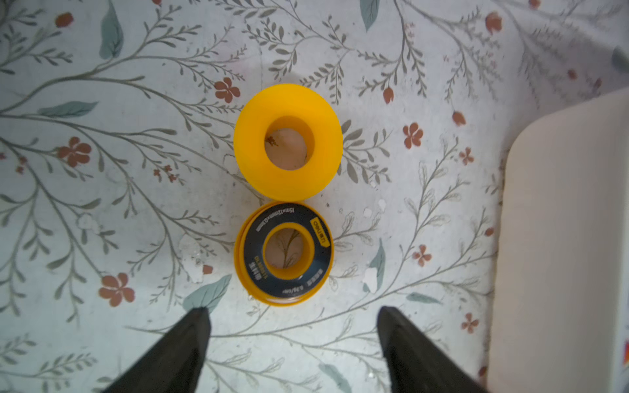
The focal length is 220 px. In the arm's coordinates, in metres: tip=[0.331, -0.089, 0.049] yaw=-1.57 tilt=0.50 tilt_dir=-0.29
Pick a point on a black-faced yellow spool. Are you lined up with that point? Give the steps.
Black-faced yellow spool: at (319, 252)
Where the gripper would land: (292, 293)
Error right in the picture: about 0.015 m
Error up in the picture: about 0.020 m
Picture right, in the arm's axes = (cos(yaw), sin(yaw)) = (cos(-1.57), sin(-1.57)) = (0.001, -1.000)
Picture up, in the arm's axes = (-sin(yaw), cos(yaw)) = (1.000, 0.001)
Move = error right * picture right + error up * picture up = 0.015 * (0.001, -1.000) + 0.020 * (1.000, 0.001) = (0.020, -0.015) m
Goal = tip + move = (0.331, -0.089) + (0.020, -0.015) = (0.351, -0.104) m
Distance to move = sqrt(0.020^2 + (-0.015)^2) = 0.025 m
Lined up (within 0.02 m)? 0.025 >= 0.02, so no
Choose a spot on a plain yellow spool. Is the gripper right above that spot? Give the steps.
Plain yellow spool: at (323, 143)
Where the gripper would land: (292, 293)
Error right in the picture: about 0.016 m
Error up in the picture: about 0.077 m
Picture right, in the arm's axes = (cos(yaw), sin(yaw)) = (cos(-1.57), sin(-1.57)) = (0.001, -1.000)
Picture up, in the arm's axes = (-sin(yaw), cos(yaw)) = (1.000, 0.001)
Move = error right * picture right + error up * picture up = 0.016 * (0.001, -1.000) + 0.077 * (1.000, 0.001) = (0.077, -0.016) m
Goal = tip + move = (0.331, -0.089) + (0.077, -0.016) = (0.408, -0.105) m
Distance to move = sqrt(0.077^2 + (-0.016)^2) = 0.079 m
Lined up (within 0.02 m)? 0.079 >= 0.02, so no
